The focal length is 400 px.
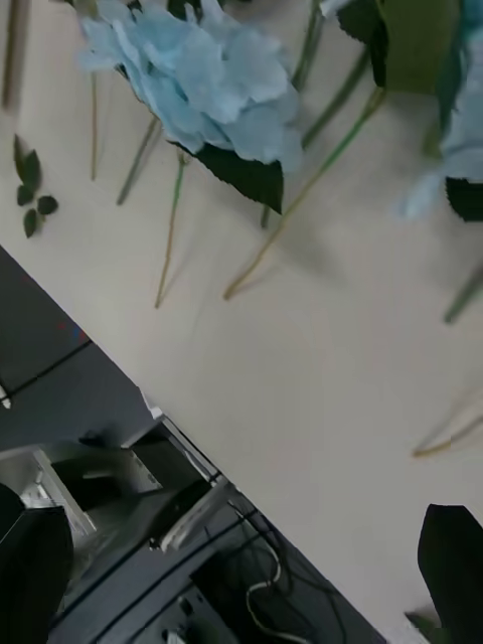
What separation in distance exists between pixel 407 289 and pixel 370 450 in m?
0.133

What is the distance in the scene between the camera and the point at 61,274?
572mm

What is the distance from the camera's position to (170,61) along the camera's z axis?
0.236 meters

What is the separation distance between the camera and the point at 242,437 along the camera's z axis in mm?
405

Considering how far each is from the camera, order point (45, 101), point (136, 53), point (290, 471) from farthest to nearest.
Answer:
point (45, 101)
point (290, 471)
point (136, 53)

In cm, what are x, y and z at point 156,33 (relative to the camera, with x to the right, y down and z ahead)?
(-4.7, -17.1, 23.1)

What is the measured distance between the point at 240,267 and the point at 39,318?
2.256m

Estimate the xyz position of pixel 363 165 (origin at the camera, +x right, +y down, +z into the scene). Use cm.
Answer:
(9.3, -11.5, 28.6)

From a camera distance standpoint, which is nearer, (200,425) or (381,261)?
(381,261)

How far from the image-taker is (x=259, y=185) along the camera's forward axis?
0.854 ft

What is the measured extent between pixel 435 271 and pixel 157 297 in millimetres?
289

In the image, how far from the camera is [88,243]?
0.519 metres

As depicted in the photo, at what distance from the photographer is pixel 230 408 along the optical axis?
1.335ft

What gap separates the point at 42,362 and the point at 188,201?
7.540ft

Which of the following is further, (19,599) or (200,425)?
(200,425)

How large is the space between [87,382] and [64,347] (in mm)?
249

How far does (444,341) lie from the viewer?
0.893 ft

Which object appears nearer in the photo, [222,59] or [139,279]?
[222,59]

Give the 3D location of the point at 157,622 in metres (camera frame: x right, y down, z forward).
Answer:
(-0.344, 1.306, 1.707)

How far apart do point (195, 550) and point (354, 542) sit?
1.510m

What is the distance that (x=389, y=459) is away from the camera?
310 millimetres

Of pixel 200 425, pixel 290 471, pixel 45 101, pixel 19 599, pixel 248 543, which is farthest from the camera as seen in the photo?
pixel 248 543

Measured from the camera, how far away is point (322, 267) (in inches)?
12.57
